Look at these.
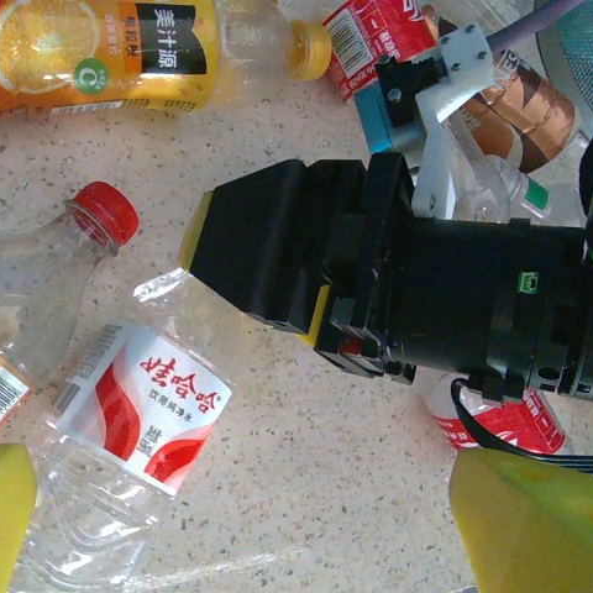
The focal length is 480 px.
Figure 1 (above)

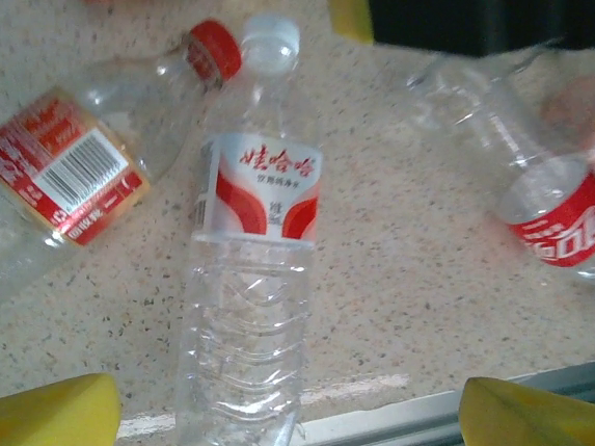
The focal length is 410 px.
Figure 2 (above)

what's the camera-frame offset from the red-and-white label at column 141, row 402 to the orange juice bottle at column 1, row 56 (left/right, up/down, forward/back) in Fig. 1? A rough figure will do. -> Left 6 cm, up 13 cm, forward 0 cm
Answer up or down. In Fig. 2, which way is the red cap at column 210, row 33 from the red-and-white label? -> Up
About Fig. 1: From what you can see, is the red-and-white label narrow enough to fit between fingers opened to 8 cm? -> Yes
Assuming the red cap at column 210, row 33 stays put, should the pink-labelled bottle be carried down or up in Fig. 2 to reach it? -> Up
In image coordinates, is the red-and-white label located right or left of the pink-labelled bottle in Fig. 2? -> Right
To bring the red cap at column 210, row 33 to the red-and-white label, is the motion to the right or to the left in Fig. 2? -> Right
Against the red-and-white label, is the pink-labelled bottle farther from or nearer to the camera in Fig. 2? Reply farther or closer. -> Closer
